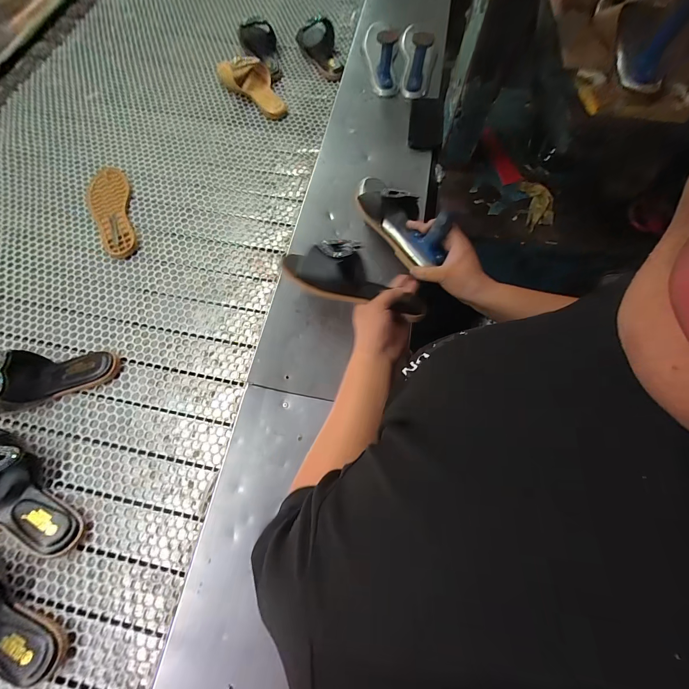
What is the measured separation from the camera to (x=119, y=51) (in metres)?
0.822

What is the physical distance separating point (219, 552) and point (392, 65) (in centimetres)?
100.1

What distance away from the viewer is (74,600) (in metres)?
0.404

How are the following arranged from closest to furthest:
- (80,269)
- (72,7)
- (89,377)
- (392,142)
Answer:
1. (89,377)
2. (80,269)
3. (392,142)
4. (72,7)

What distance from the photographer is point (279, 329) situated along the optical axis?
50.2 cm

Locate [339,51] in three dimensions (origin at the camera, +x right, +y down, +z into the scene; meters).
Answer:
(-0.013, -0.763, 0.820)

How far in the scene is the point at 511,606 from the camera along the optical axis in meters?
0.210

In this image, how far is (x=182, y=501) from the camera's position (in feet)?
1.476

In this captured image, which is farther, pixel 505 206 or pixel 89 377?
pixel 505 206

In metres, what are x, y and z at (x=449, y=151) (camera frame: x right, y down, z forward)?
(0.214, -0.391, 0.638)

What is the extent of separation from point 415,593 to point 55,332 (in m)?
0.666

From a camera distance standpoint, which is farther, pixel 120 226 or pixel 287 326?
pixel 120 226

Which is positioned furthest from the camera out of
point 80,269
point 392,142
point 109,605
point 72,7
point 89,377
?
point 72,7

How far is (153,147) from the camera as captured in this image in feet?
2.300

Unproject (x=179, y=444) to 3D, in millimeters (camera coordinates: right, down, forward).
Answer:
(-251, 151, 478)

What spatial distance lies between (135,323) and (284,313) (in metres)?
0.269

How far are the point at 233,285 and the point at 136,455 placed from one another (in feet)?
1.034

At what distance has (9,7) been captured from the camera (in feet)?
2.843

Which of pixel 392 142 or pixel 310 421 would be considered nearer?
pixel 310 421

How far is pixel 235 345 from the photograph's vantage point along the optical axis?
53.7 cm

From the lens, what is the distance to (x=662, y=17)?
41.0 cm

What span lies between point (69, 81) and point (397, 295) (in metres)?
1.006

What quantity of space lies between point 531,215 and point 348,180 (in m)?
0.384
